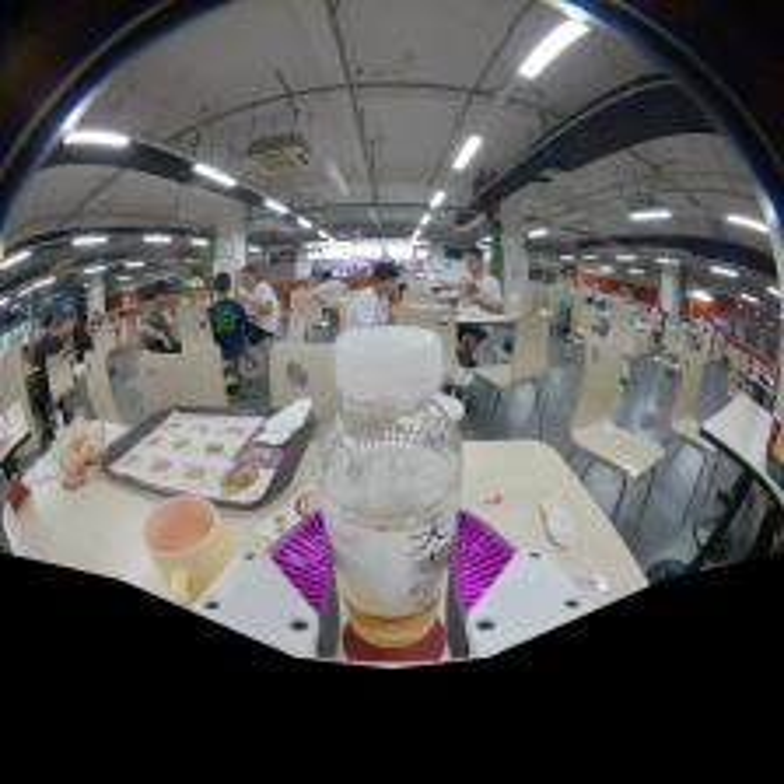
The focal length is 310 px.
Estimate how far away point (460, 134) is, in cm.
353.2
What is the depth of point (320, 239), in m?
7.311
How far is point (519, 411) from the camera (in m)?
2.539
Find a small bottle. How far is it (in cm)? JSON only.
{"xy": [390, 477], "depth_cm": 9.0}
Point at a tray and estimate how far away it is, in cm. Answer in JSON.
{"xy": [299, 439], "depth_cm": 47.5}
